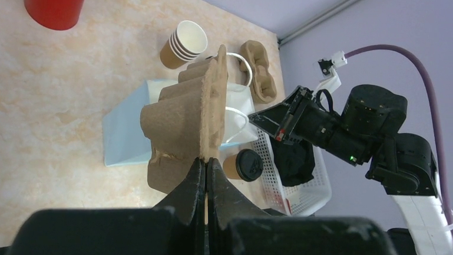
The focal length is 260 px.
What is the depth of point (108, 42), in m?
0.632
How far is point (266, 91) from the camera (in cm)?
88.0
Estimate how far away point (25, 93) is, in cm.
50.4
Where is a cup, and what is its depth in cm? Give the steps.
Location: (242, 165)
Opposite edges: (236, 154), (251, 181)
Apparent span = sqrt((251 - 236)**2 + (181 - 154)**2) = 31 px
True span ~ 8.3 cm
Depth = focal length * true span / apparent span = 260 * 8.3 / 31 = 69.6 cm
